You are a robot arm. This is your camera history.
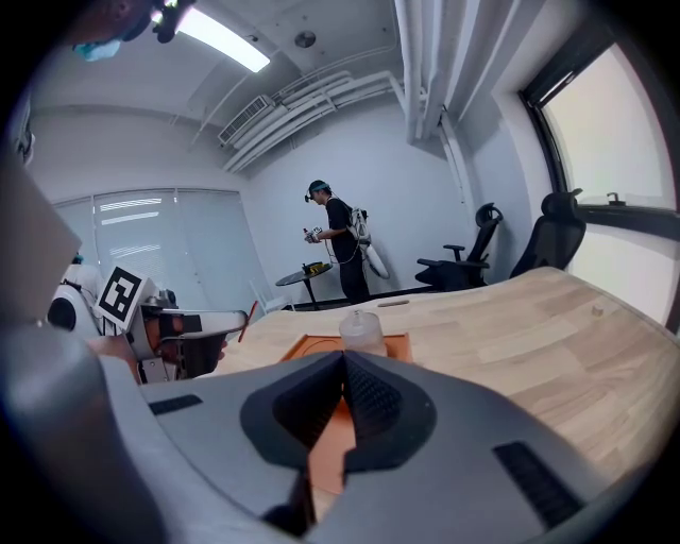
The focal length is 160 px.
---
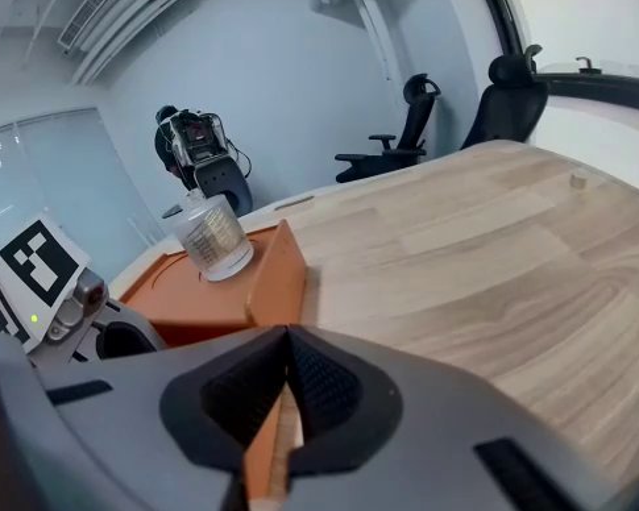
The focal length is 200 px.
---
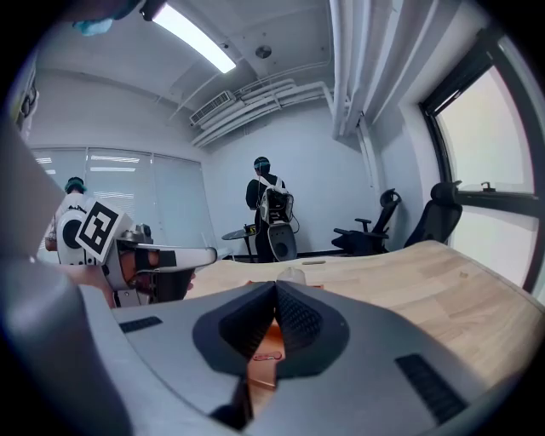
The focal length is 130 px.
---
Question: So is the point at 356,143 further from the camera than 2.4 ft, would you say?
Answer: Yes

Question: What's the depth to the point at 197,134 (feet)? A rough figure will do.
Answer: 8 ft

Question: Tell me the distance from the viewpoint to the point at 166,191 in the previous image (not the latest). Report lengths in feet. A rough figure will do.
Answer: 6 ft

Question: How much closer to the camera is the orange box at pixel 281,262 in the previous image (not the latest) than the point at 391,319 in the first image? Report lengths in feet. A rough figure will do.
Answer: 1 ft

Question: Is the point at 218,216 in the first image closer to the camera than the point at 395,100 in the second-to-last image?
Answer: No

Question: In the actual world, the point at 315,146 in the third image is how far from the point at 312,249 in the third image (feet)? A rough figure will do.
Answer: 6 ft

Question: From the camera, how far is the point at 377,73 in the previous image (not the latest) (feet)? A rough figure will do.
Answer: 5 ft

